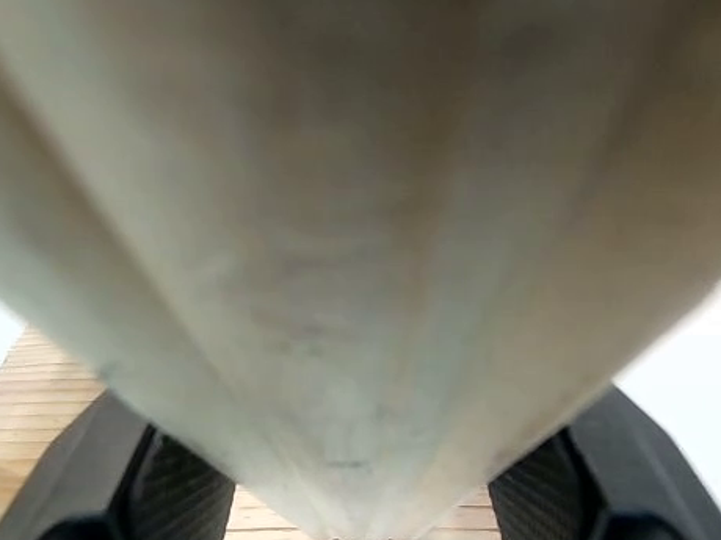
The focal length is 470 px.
- Tell which is farther away: the surface at (179, 464) or the surface at (720, 406).
- the surface at (720, 406)
- Find out if the surface at (148, 284) is farther than 0.9 in from the camera
- yes
- Need depth of the surface at (569, 324) from the camera. Round it.
- 2 in
